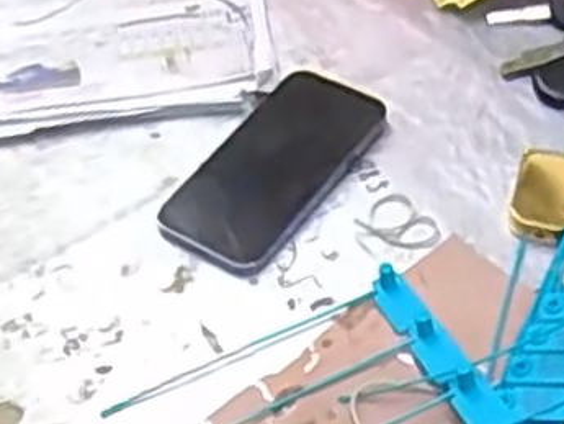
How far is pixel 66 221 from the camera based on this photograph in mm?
616

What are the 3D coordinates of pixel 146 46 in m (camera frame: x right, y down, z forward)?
(-0.089, -0.108, 0.707)

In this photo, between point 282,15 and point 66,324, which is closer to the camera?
point 66,324

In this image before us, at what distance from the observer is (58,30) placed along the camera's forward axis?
0.72 m

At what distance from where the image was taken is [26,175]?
64.5 centimetres

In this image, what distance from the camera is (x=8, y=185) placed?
0.64 m

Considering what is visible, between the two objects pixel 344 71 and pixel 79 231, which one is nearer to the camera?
pixel 79 231

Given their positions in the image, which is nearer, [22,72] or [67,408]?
[67,408]

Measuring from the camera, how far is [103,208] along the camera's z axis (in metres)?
0.62

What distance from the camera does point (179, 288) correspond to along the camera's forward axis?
582 millimetres

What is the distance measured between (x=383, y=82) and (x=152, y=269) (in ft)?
0.65

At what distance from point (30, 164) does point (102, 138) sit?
0.05 metres

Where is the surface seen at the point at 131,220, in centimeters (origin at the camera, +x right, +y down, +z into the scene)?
(-8.5, 0.5, 61.7)

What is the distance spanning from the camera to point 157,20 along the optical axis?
28.52 inches

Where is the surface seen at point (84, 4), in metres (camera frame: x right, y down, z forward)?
(-0.136, -0.143, 0.742)

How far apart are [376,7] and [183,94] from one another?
6.14 inches

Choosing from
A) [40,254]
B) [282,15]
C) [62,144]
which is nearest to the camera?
[40,254]

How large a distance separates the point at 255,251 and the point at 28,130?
0.18 m

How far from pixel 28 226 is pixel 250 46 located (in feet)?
0.60

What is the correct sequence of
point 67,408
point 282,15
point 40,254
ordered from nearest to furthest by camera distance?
point 67,408, point 40,254, point 282,15

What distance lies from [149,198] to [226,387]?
13.3cm

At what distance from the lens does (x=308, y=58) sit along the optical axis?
69.9cm

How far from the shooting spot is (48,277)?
0.59 meters
